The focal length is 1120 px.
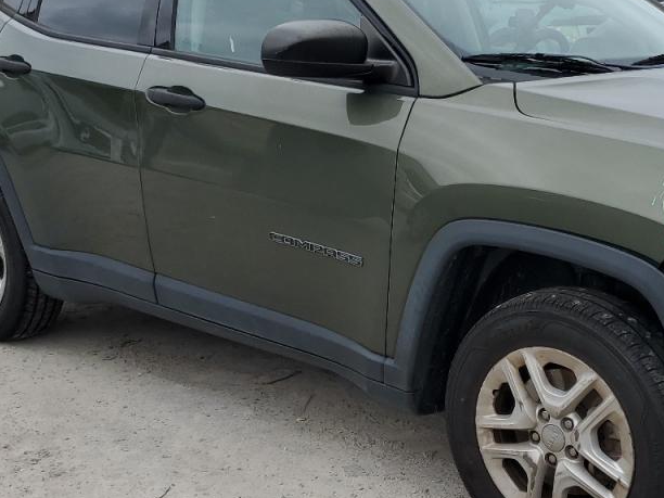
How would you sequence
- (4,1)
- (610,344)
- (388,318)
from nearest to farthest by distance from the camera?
(610,344) → (388,318) → (4,1)

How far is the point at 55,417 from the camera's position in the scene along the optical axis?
14.2 feet

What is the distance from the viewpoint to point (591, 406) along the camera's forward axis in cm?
295

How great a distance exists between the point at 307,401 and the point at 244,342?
590mm

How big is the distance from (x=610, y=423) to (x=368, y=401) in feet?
5.17

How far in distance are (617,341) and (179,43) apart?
6.56 ft

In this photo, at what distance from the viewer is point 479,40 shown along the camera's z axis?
3402 millimetres

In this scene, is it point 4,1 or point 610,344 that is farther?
point 4,1

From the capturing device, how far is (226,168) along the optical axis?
375 cm

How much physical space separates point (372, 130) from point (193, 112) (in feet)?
2.57

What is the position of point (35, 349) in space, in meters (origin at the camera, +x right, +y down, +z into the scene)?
(-1.27, 0.43, 5.03)

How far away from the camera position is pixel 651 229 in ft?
8.83

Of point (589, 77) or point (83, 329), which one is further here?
point (83, 329)

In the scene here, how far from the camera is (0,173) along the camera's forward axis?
4.75 metres

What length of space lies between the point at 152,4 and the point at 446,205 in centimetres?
161

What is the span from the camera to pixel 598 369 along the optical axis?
2843 millimetres

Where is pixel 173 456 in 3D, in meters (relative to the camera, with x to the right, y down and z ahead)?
(-0.54, 0.71, 3.96)

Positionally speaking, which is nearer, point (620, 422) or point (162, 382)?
point (620, 422)

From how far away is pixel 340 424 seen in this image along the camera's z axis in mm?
4180

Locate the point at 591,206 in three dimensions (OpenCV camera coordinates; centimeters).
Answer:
(66, -11, 280)

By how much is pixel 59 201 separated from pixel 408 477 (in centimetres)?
178

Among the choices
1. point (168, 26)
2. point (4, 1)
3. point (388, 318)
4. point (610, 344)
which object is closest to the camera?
point (610, 344)

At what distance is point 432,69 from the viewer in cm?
327
